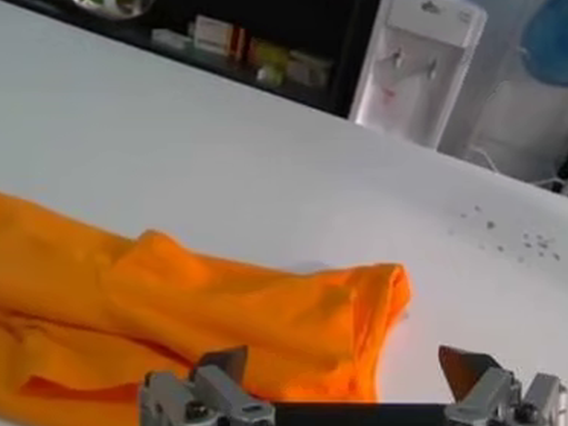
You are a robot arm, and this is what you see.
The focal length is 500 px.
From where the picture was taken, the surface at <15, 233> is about 335 mm away.
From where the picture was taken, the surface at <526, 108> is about 1770 mm away.
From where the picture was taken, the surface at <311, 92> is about 1800 mm away.
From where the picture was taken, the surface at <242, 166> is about 494 mm away.
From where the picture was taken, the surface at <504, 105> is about 1791 mm away.
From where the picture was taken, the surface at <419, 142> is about 1606 mm away.
